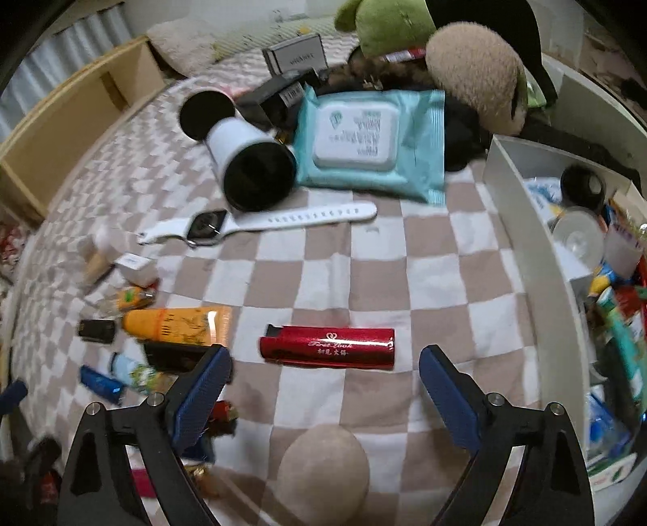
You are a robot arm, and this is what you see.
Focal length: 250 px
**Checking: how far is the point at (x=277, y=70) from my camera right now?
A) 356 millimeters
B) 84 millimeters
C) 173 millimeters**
A) 356 millimeters

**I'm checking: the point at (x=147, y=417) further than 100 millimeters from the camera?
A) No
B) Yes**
A) No

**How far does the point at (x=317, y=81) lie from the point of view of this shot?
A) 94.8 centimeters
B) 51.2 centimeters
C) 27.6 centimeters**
C) 27.6 centimeters

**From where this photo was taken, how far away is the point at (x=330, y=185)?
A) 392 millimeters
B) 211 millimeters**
B) 211 millimeters

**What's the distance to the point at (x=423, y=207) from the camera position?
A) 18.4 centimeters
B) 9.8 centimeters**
A) 18.4 centimeters

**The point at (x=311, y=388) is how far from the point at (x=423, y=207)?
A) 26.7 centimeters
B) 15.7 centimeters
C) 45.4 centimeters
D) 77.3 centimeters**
B) 15.7 centimeters

